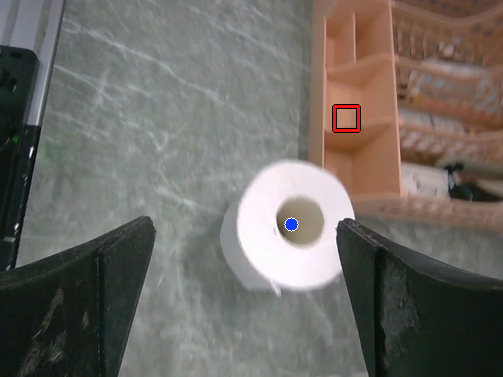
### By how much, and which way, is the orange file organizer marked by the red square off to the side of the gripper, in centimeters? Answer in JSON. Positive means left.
{"left_cm": -11.3}

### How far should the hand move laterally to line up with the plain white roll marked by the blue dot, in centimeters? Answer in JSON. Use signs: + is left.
{"left_cm": -3.2}

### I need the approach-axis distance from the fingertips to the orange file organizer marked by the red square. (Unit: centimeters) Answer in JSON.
{"estimate_cm": 22.9}

